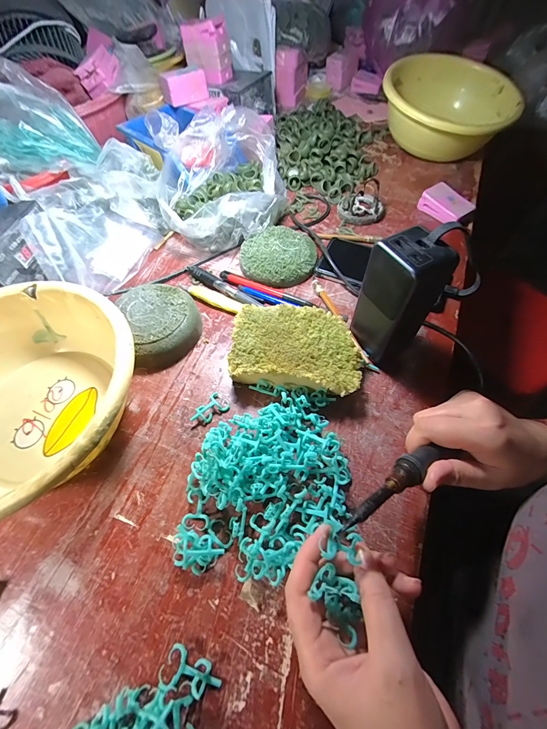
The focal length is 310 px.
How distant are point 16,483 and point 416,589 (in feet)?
1.139

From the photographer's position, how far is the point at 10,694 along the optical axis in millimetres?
216

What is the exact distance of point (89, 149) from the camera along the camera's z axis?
18.72 inches

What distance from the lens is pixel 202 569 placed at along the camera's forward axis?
0.813 feet

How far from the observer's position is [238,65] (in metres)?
0.603

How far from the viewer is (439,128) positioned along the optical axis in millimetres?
490

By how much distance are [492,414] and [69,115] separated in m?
0.679

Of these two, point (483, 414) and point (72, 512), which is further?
point (72, 512)

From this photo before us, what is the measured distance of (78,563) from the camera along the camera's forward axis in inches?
10.10

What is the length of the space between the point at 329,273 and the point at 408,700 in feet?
1.272

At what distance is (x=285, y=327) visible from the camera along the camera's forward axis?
326 millimetres

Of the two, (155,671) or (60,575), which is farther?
(60,575)

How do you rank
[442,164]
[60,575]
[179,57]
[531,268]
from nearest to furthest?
[60,575] < [442,164] < [179,57] < [531,268]

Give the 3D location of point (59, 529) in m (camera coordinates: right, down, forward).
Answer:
(-0.187, 0.145, 0.270)

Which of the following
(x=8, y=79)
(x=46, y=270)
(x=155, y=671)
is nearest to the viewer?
(x=155, y=671)

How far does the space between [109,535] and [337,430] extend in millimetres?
225

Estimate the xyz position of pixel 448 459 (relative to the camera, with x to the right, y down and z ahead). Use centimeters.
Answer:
(14.0, 7.6, 24.7)

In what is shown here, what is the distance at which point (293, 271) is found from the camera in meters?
0.402

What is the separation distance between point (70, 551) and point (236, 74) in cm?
82.1

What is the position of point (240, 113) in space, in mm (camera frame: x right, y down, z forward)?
(-47, -359, 440)

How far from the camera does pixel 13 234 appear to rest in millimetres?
354

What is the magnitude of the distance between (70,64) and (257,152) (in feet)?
1.163

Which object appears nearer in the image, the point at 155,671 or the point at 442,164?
the point at 155,671
